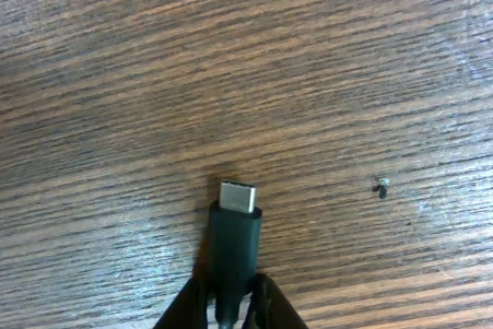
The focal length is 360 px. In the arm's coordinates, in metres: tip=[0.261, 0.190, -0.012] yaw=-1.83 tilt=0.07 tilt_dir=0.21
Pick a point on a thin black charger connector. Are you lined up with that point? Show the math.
Thin black charger connector: at (233, 212)
Where the gripper would land: (230, 294)
Offset right in the picture ≈ 0.000 m
Offset up in the picture ≈ 0.026 m
Picture right, in the arm's axes = (cos(yaw), sin(yaw)) = (cos(-1.83), sin(-1.83)) = (-0.256, -0.967)
Picture up, in the arm's axes = (-sin(yaw), cos(yaw)) = (0.967, -0.256)
Move = offset right × picture right + offset up × picture up = 0.000 × (-0.256, -0.967) + 0.026 × (0.967, -0.256) = (0.025, -0.007) m
New position = tip + move = (0.261, 0.190) + (0.025, -0.007) = (0.286, 0.183) m
Length of the move = √(0.025² + (-0.007)²) = 0.026 m
Lined up (within 0.02 m)? 0.026 ≥ 0.02, so no
